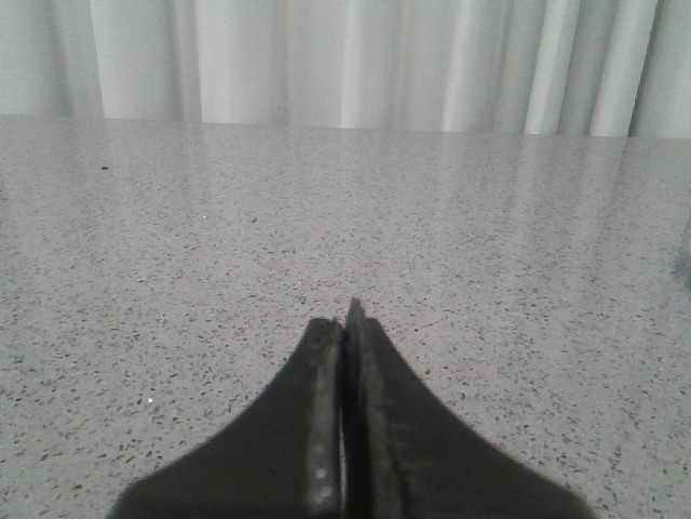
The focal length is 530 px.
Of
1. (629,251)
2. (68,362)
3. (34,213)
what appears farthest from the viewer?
(34,213)

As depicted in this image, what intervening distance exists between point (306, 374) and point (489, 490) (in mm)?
39

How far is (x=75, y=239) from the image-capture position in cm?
35.6

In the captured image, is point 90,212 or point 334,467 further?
point 90,212

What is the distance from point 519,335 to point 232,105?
1.725 feet

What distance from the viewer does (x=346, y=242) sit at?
0.37 meters

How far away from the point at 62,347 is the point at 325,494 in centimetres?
23.0

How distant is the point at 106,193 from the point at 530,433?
1.226 feet

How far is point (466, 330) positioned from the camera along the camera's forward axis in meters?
0.27

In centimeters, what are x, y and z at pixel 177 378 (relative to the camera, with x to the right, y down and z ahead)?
(-7.3, 6.2, 23.1)

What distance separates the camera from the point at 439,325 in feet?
0.90

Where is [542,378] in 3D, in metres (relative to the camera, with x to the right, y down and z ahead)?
(0.088, 0.064, 0.238)

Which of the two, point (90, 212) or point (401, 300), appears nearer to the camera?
point (401, 300)

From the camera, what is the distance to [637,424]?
0.21m

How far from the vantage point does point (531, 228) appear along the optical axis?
0.40 m

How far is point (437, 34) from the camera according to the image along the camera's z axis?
667 millimetres

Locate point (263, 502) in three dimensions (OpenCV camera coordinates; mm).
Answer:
(-9, 28, 56)

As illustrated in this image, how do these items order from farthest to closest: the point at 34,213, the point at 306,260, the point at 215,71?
the point at 215,71
the point at 34,213
the point at 306,260

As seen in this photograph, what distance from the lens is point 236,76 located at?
0.67 meters

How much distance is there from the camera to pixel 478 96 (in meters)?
0.69

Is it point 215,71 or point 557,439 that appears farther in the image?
point 215,71

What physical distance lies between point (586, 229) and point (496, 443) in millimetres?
247

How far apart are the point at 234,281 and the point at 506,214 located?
22.8 cm
